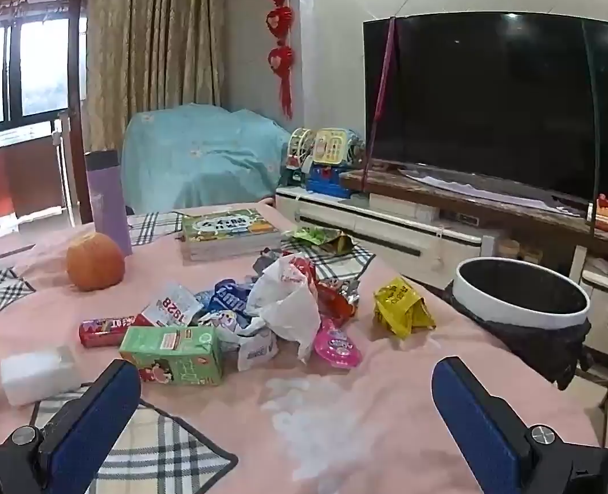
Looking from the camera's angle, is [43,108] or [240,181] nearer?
[240,181]

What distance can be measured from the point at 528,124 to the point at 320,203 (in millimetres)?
1046

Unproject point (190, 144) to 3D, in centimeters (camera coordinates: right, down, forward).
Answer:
(-65.7, -60.7, 194.1)

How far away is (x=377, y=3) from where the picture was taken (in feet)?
5.175

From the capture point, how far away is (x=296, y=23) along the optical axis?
6.132ft

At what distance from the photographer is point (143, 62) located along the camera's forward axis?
7.051ft

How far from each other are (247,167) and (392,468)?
1.818 metres

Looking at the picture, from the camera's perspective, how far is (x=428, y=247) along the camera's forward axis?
53.19 inches

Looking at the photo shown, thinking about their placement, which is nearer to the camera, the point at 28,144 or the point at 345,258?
the point at 345,258

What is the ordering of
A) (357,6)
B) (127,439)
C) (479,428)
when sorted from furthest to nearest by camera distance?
(357,6), (127,439), (479,428)

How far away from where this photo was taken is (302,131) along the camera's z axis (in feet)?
6.327

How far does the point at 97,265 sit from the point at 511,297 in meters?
0.638

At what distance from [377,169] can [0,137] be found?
12.251ft

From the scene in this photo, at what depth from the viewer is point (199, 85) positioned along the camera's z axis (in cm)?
253.9

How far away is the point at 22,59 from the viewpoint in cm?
246.2

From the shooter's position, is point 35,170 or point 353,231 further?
point 35,170

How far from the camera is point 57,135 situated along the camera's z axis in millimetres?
3000

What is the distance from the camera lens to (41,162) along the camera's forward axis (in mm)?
2942

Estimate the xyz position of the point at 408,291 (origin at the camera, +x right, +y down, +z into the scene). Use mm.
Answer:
(113, 47, 369)

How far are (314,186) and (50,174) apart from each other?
305.2 centimetres

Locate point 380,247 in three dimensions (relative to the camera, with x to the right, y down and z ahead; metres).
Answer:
(0.336, 0.000, 1.527)

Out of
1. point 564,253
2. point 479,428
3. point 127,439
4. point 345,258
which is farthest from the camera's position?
point 564,253

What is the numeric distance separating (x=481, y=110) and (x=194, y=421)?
56.73 inches
